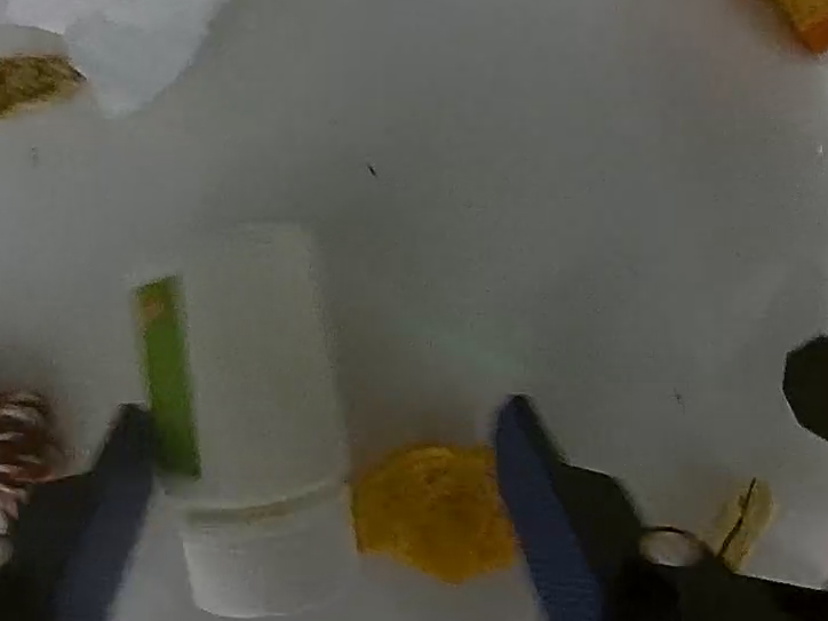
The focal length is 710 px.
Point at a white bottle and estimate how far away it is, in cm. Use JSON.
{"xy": [230, 328], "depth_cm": 10.9}
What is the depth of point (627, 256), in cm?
14.5
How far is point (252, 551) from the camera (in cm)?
10.5
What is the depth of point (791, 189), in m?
0.153
